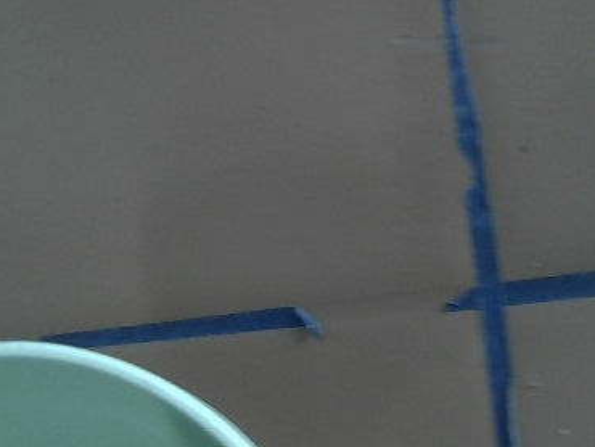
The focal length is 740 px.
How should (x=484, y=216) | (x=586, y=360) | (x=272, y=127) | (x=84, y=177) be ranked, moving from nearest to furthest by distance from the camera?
(x=586, y=360), (x=484, y=216), (x=272, y=127), (x=84, y=177)

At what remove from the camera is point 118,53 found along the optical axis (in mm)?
423

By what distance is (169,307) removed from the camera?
384 millimetres

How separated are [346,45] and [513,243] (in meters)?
0.12

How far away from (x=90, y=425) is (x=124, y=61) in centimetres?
28.2

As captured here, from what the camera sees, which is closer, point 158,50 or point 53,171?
point 158,50

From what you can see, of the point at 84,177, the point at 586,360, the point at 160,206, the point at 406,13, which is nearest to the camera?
the point at 586,360

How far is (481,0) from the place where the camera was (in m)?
0.33

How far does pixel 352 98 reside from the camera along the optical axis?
1.148ft

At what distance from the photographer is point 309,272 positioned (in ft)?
1.15

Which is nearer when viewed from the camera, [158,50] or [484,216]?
[484,216]

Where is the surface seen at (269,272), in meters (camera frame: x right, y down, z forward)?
(-0.014, 0.024, 0.359)

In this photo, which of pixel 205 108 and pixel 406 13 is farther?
pixel 205 108

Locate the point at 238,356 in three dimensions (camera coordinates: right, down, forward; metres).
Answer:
(-0.029, 0.065, 0.361)

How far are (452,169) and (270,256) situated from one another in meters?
0.10

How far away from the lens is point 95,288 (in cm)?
40.9

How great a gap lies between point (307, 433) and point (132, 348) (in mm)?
111

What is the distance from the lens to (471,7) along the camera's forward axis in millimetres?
329

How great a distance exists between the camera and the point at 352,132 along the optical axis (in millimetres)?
348

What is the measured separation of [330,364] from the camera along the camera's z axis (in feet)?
1.11

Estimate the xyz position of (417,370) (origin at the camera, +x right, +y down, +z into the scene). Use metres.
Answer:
(0.052, 0.063, 0.318)

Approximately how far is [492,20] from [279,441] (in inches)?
8.31

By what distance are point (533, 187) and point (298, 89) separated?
0.12 m
